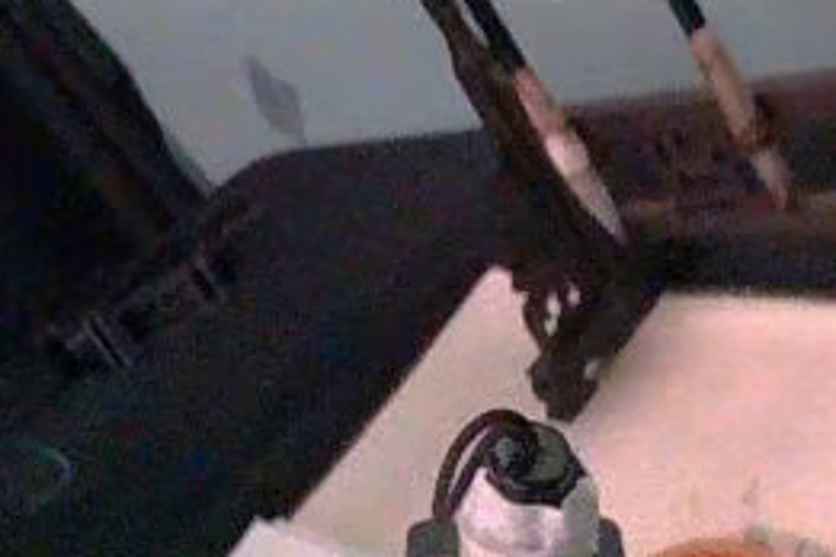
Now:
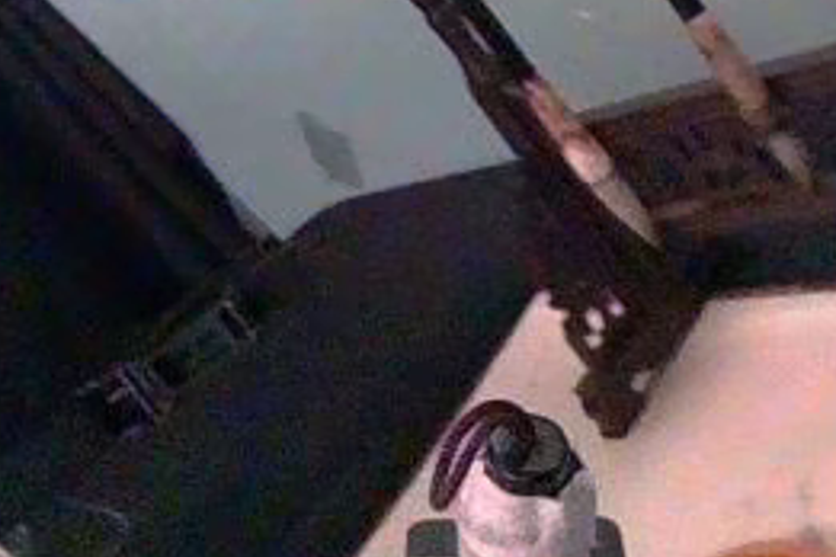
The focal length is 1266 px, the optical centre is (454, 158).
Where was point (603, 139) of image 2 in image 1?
[585, 134]
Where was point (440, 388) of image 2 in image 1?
[389, 357]
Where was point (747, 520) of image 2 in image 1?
[695, 517]
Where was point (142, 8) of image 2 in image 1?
out of view
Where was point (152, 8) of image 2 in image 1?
out of view
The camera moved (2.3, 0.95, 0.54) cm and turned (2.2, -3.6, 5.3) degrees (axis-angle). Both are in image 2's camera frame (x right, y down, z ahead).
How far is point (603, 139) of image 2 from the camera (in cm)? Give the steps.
Same point in image 1: (585, 134)
Lens distortion: small
With the camera's turn undone = (585, 134) rotated by (-2.2, 3.6, -5.3) degrees = (665, 167)
Shift in x = 665 − 603 = 62 px
Pixels from centre = 665 − 454 = 211 px
Depth = (focal length × move right − pixels from centre × move ahead) ÷ shift = (1266 × 2.3 − 211 × 0.54) ÷ 62 = (2911.8 − 113.94) ÷ 62 = 2797.86 ÷ 62 = 45.1 cm
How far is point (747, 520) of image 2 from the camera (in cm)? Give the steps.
Same point in image 1: (695, 517)
Lens distortion: small
With the camera's turn undone = (695, 517) rotated by (-2.2, 3.6, -5.3) degrees = (817, 548)
Shift in x = 817 − 747 = 70 px
Pixels from centre = 817 − 454 = 363 px
Depth = (focal length × move right − pixels from centre × move ahead) ÷ shift = (1266 × 2.3 − 363 × 0.54) ÷ 70 = (2911.8 − 196.02) ÷ 70 = 2715.78 ÷ 70 = 38.8 cm
